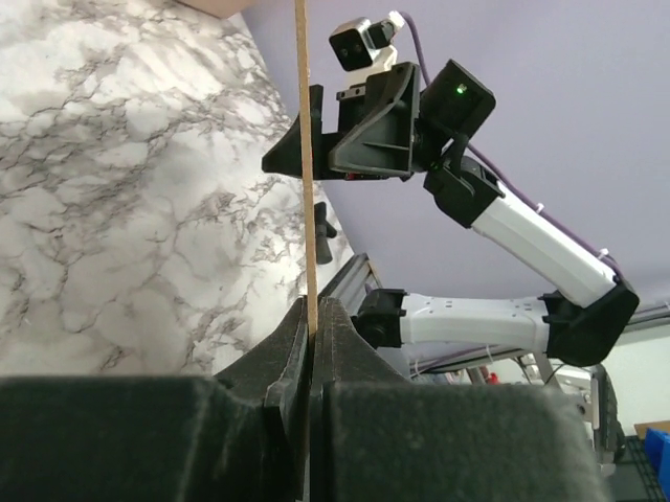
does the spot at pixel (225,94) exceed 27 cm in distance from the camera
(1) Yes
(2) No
1

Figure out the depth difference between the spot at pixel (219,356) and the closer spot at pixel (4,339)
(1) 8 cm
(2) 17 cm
2

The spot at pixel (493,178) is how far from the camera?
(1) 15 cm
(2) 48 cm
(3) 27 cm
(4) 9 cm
2

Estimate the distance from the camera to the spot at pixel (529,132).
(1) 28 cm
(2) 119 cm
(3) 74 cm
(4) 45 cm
3

